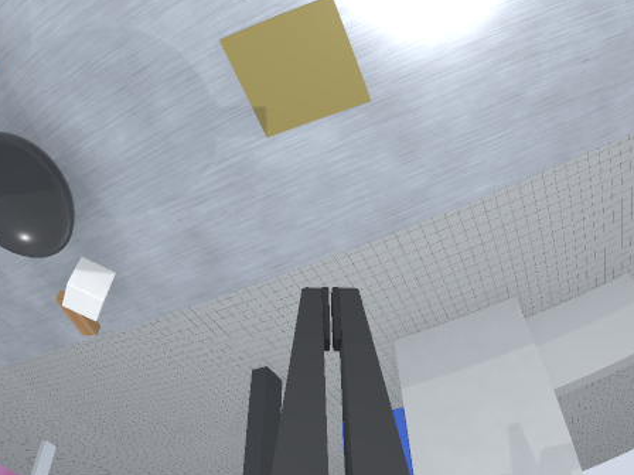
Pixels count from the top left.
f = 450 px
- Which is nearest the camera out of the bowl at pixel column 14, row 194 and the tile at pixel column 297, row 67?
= tile
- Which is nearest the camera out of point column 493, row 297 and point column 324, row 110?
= point column 324, row 110
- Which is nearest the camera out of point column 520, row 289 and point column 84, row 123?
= point column 84, row 123
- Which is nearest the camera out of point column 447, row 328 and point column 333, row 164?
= point column 333, row 164
